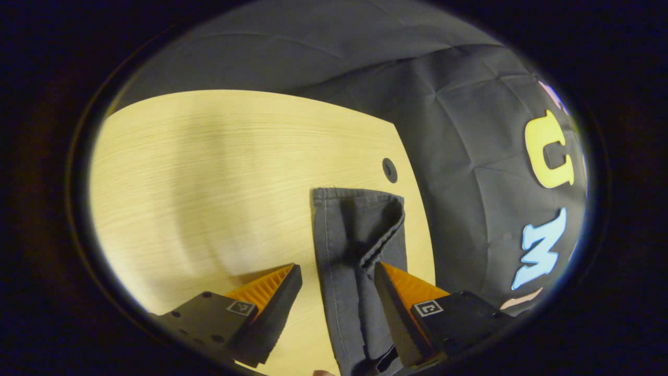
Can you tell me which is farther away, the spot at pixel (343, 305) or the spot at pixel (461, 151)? The spot at pixel (461, 151).
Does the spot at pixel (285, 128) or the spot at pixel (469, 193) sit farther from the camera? The spot at pixel (469, 193).
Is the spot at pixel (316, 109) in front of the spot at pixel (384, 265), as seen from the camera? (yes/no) No.
